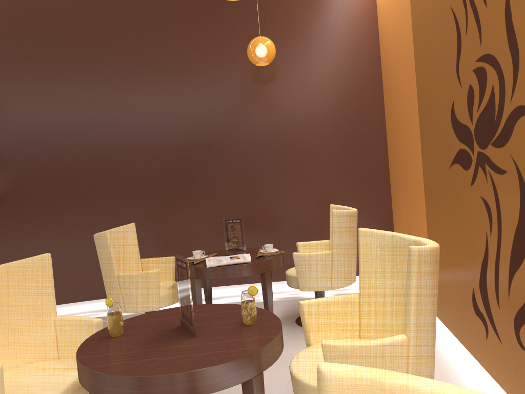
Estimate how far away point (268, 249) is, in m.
3.862
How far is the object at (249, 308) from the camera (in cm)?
202.0
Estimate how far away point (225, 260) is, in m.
3.624
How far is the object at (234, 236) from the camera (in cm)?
393.3
